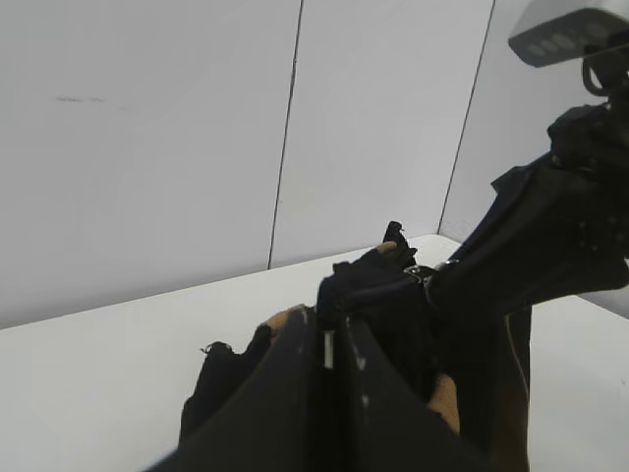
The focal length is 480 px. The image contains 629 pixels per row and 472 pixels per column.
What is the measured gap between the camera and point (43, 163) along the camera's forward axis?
46.2 centimetres

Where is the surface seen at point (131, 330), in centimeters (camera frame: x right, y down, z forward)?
(-18.6, 11.2, 49.3)

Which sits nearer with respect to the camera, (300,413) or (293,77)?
(300,413)

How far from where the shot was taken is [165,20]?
1.600 feet

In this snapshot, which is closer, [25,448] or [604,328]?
[25,448]

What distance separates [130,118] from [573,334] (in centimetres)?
59.4

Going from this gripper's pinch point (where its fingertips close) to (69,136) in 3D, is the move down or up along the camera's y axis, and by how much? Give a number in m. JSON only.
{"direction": "up", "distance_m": 0.116}

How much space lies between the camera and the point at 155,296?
0.564m

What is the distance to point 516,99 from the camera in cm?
83.8

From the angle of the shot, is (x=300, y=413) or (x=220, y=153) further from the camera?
(x=220, y=153)

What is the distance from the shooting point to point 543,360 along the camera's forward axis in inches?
21.91

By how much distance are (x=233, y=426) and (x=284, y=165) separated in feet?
1.939

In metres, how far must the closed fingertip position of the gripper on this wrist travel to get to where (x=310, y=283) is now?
0.534

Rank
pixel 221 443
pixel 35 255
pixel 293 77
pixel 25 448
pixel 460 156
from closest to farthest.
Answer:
pixel 221 443 → pixel 25 448 → pixel 35 255 → pixel 293 77 → pixel 460 156

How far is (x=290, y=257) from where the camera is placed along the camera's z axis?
717 millimetres

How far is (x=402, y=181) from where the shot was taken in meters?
0.842

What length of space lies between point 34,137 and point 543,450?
1.742 feet

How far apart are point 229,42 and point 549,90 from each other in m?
0.542

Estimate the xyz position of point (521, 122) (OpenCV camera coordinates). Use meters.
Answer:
(0.355, -0.167, 0.836)

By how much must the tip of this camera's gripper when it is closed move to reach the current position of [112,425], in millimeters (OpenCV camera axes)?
(-157, 122, 254)

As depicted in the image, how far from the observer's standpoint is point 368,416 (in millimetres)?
74

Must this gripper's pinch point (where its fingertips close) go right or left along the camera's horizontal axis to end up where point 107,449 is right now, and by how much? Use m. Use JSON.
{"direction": "left", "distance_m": 0.152}

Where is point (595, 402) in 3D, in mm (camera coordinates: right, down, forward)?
(283, 185, 493)

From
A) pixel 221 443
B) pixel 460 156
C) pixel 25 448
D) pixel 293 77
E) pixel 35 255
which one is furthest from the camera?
pixel 460 156

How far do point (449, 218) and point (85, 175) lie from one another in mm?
691

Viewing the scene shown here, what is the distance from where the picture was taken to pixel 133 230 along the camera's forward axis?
542mm

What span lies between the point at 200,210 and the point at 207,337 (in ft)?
0.532
